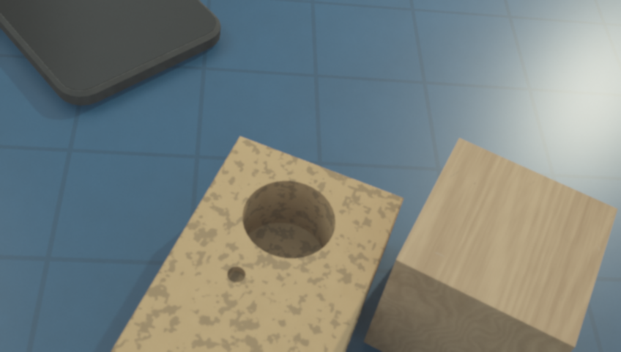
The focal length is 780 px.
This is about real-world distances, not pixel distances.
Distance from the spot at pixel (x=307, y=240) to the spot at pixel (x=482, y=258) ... 74 millimetres
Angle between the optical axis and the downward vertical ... 38 deg
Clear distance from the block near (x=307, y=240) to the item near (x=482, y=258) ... 4 millimetres
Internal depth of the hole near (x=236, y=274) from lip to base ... 3 millimetres
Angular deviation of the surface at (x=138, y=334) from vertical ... 90 deg
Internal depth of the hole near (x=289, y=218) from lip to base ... 25 millimetres
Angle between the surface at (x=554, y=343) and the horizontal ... 90 deg
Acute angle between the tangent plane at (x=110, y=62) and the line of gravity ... 90 deg
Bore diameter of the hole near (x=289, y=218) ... 30 millimetres
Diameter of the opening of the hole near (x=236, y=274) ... 6 millimetres
